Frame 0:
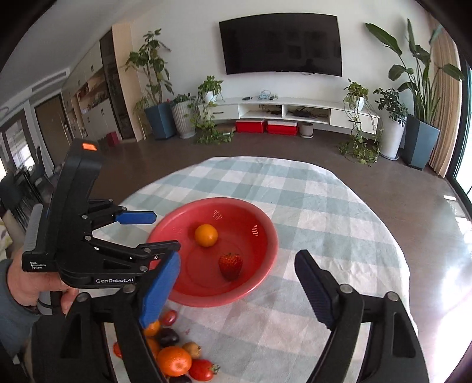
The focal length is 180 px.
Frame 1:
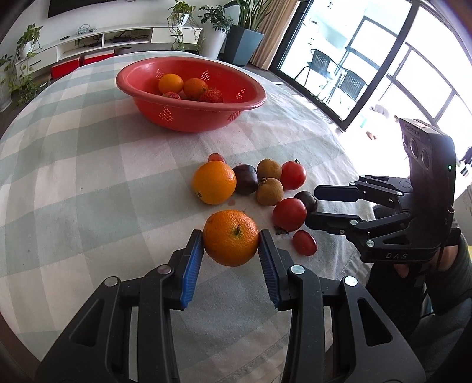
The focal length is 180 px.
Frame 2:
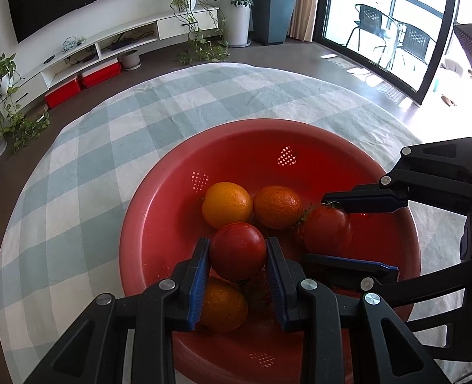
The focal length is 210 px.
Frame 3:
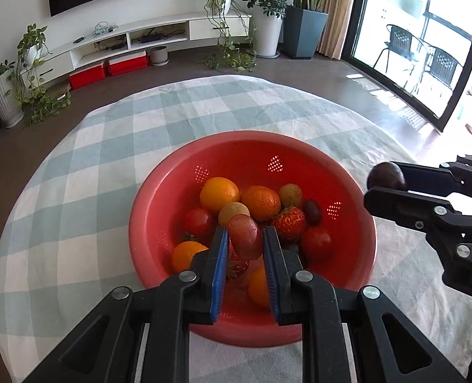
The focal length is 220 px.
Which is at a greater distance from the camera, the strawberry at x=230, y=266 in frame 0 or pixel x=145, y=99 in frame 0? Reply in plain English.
pixel x=145, y=99 in frame 0
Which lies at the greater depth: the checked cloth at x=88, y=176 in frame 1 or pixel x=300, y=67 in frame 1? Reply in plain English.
Pixel x=300, y=67 in frame 1, I'd say.
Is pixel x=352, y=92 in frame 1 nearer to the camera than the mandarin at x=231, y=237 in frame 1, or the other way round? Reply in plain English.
Pretty sure it's the mandarin at x=231, y=237 in frame 1.
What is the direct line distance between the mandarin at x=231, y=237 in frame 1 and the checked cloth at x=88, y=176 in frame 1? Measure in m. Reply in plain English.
Close to 0.146 m.
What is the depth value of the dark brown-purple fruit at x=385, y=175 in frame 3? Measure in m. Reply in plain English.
Somewhere near 0.111 m.
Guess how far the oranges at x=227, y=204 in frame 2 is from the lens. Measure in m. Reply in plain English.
It's 0.153 m away.
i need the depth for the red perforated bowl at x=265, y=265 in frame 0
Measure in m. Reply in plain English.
The camera is 0.209 m from the red perforated bowl at x=265, y=265 in frame 0.
